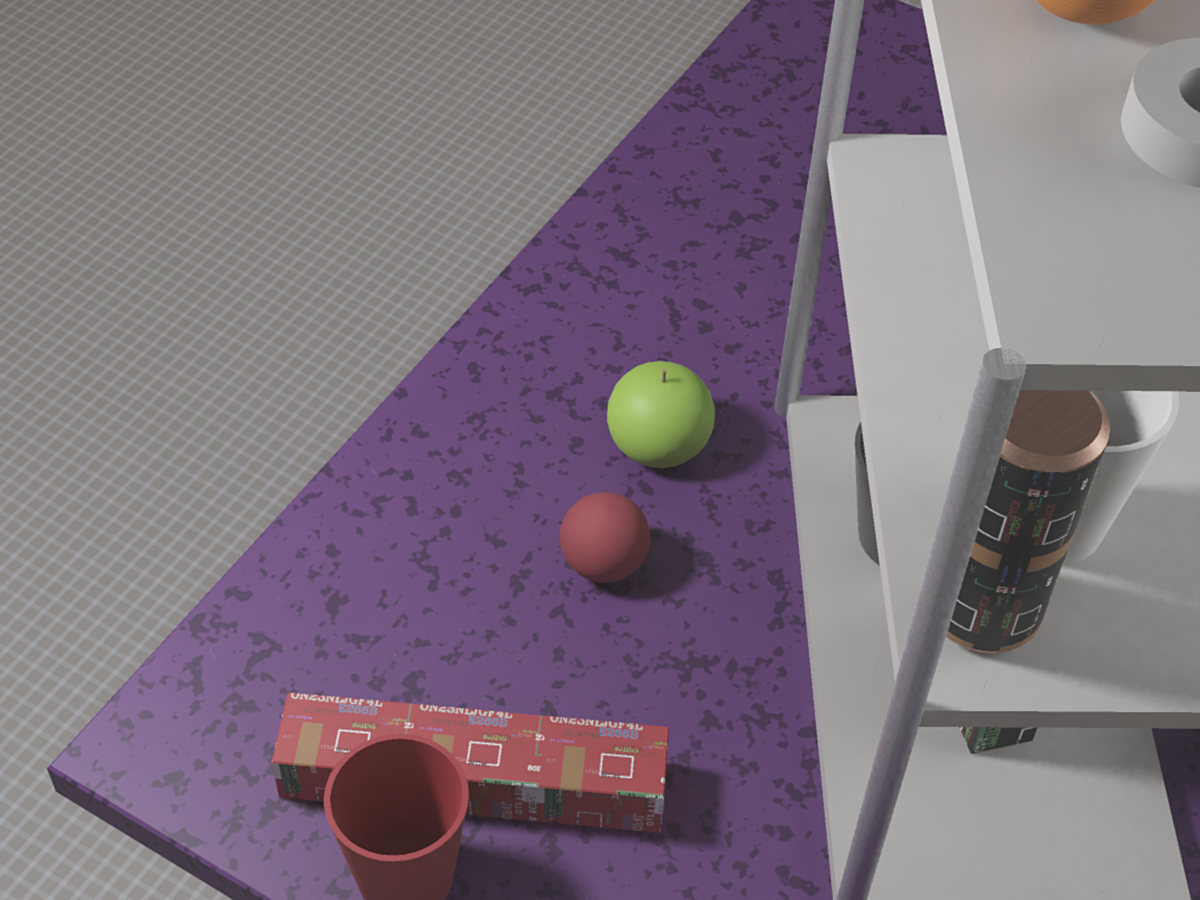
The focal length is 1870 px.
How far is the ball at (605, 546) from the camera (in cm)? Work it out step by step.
Actual size ≈ 5.3 cm
Endpoints: (605, 492), (605, 582)
Apparent size = 582 - 492 = 90 px
Distance = focal length * actual size / apparent size = 1870 * 5.3 / 90 = 110.1 cm
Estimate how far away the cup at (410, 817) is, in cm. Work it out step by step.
Actual size ≈ 7.2 cm
Endpoints: (326, 817), (464, 817)
Apparent size = 464 - 326 = 138 px
Distance = focal length * actual size / apparent size = 1870 * 7.2 / 138 = 97.6 cm
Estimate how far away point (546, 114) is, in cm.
253.8
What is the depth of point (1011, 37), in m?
0.75
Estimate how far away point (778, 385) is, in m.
1.20
